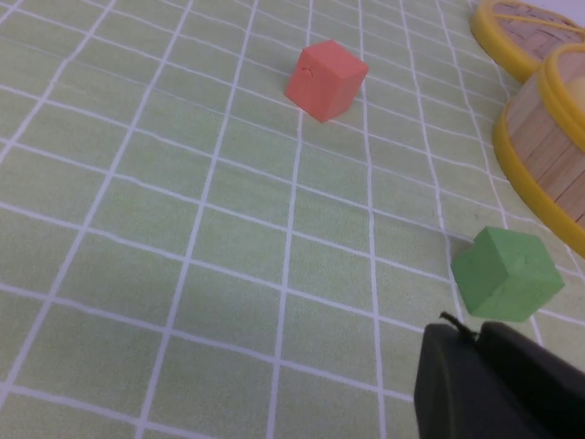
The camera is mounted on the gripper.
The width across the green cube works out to 5.3 cm.
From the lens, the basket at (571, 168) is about 35.5 cm away.
